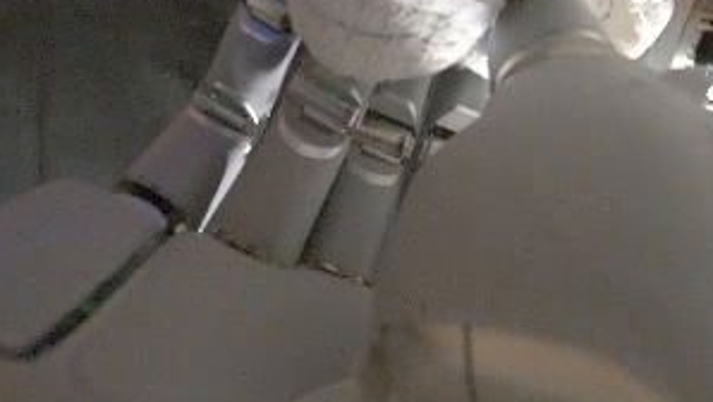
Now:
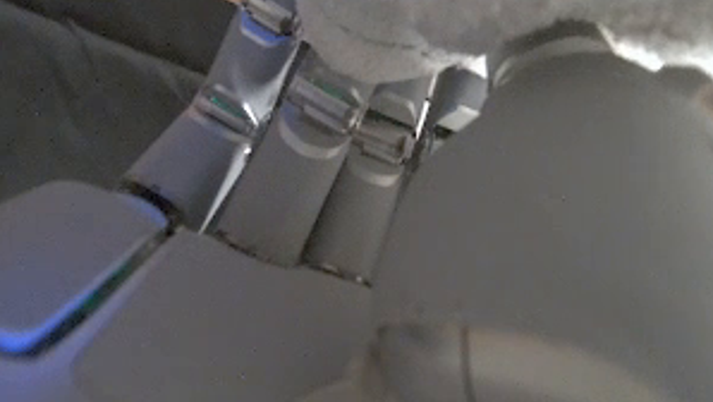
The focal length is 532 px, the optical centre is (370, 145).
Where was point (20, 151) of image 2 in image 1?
[49, 19]
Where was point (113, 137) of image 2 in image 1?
out of view
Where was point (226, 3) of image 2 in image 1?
out of view
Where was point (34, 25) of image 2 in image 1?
out of view
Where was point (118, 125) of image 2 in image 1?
out of view
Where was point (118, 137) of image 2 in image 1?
out of view
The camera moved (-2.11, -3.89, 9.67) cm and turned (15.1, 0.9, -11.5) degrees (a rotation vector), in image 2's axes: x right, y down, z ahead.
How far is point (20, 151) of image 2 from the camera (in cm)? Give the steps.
In image 1: (49, 19)
Lens distortion: small, but non-square pixels can throw off triangulation
Estimated depth ~ 40.2 cm
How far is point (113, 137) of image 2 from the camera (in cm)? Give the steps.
In image 1: out of view, so can't triangulate
Estimated depth ~ 44.7 cm
